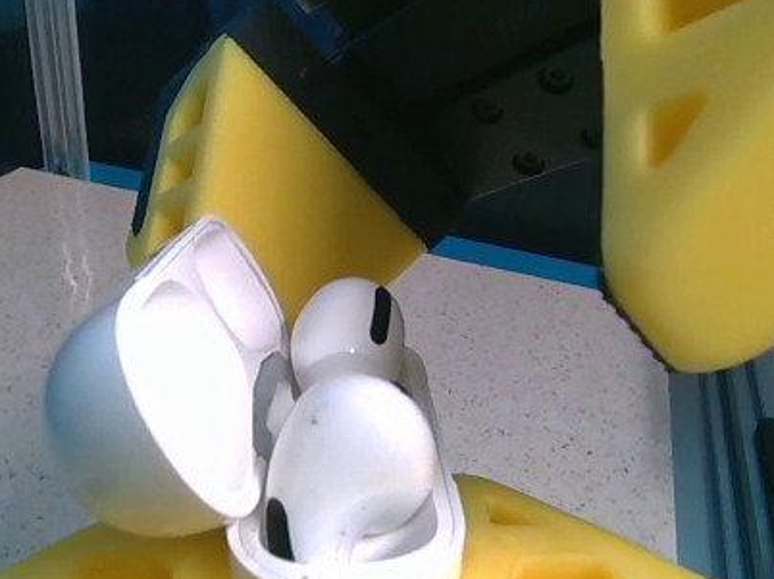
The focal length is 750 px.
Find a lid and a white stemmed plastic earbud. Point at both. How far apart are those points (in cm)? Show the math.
Lid: at (197, 318), depth ≈ 7.5 cm
White stemmed plastic earbud: at (357, 462), depth ≈ 6.2 cm
Offset in the image plane ≈ 1.9 cm
Depth offset = 7.5 - 6.2 = 1.3 cm
Distance = √(offset in the image plane² + depth offset²) = √(1.9² + 1.3²) = 2.3 cm
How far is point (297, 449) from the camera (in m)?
0.06
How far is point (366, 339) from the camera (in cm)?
7.4
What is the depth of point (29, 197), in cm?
79.0
